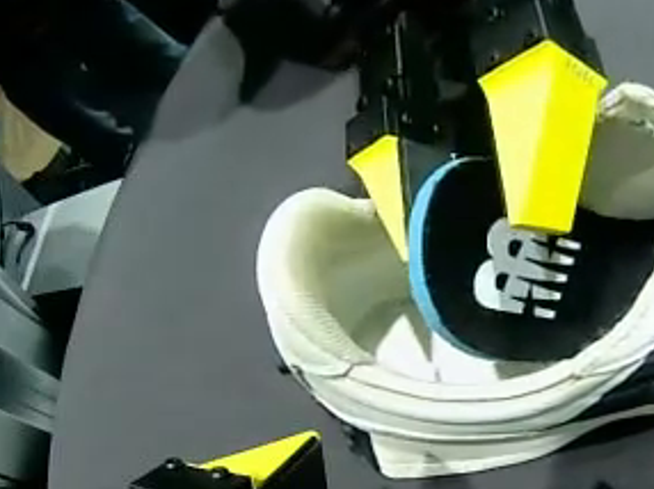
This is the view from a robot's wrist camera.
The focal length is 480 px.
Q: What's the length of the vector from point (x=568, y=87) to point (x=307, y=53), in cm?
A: approximately 34.0 cm
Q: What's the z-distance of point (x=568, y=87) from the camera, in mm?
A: approximately 92 mm
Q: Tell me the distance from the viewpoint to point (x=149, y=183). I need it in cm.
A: approximately 38.2 cm
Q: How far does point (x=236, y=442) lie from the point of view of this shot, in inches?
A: approximately 9.1 in
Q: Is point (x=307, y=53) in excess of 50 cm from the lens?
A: nope
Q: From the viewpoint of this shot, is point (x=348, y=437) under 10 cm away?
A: nope
